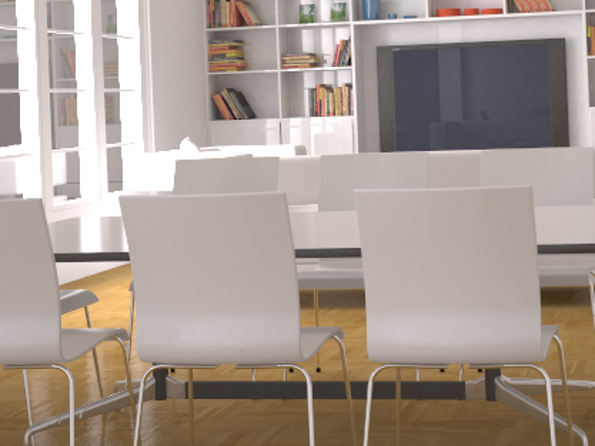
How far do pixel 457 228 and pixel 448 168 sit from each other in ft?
11.8

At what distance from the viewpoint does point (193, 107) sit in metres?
11.0

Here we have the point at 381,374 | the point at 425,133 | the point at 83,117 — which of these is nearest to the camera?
the point at 381,374

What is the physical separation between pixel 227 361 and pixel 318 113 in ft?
25.1

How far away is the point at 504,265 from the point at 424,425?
139 centimetres

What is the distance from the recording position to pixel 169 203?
347cm

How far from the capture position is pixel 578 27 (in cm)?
1053

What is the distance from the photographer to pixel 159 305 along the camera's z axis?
3619 mm

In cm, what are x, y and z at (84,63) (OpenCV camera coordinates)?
(-150, -114, 921)

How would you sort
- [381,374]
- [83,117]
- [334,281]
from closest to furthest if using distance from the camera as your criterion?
1. [334,281]
2. [381,374]
3. [83,117]

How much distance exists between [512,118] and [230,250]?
755 cm

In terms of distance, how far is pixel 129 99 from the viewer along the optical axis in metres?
9.90

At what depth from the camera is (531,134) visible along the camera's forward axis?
1067 centimetres

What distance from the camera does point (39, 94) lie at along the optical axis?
8.51 m

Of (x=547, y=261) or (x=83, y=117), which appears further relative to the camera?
(x=83, y=117)

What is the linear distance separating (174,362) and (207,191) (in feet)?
6.78

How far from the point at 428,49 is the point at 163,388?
22.0 ft

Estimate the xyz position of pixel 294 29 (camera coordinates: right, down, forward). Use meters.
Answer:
(-0.03, -1.73, 11.28)

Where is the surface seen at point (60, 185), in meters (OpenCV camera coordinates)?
(-1.59, -0.26, 8.89)

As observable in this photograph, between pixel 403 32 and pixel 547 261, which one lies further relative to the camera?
pixel 403 32

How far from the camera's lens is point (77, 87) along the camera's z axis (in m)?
9.10

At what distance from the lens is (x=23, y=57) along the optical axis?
840 centimetres
